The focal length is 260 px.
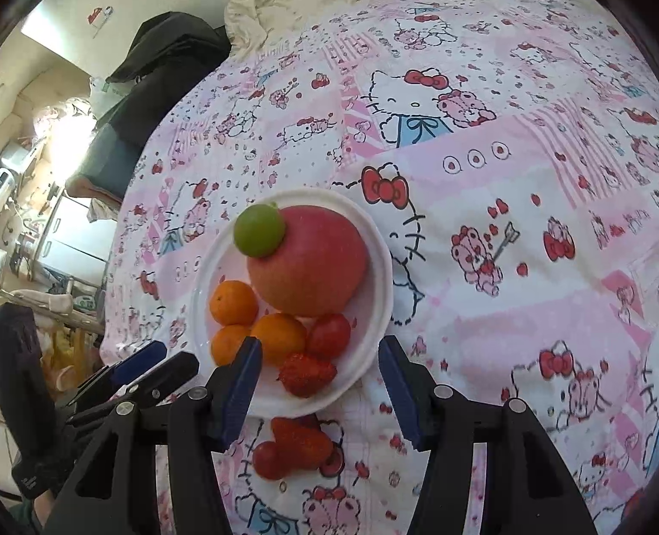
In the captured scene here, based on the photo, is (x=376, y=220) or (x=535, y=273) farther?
(x=376, y=220)

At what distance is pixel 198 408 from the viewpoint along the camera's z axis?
0.065 meters

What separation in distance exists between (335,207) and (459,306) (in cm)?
12.2

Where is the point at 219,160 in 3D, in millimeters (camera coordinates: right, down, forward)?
(-157, -156, 337)

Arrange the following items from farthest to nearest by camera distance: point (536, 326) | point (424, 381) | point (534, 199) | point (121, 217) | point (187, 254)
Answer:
point (121, 217) > point (187, 254) > point (534, 199) > point (536, 326) > point (424, 381)

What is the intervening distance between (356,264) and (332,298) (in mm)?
27

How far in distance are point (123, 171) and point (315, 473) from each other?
25.02 inches

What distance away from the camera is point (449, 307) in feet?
0.511

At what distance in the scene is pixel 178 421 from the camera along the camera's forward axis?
0.188ft

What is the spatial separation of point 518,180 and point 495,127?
0.056 metres

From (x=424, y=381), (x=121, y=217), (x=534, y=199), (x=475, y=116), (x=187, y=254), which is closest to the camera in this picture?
(x=424, y=381)

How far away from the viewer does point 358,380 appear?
171mm

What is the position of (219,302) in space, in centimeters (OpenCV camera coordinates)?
(-9.4, 2.9, 21.1)

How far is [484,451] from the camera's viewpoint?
0.347 feet

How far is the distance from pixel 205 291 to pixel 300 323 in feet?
0.406

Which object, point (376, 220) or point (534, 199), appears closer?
point (534, 199)

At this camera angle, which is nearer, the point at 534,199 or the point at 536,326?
the point at 536,326

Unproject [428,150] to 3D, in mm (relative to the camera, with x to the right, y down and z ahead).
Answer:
(80, -95, 189)

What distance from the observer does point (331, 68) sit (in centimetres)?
30.4

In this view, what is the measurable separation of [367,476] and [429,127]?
0.275 meters

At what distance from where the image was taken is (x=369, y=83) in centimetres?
24.7

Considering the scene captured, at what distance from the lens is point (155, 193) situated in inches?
14.53

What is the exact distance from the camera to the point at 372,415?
0.511 ft
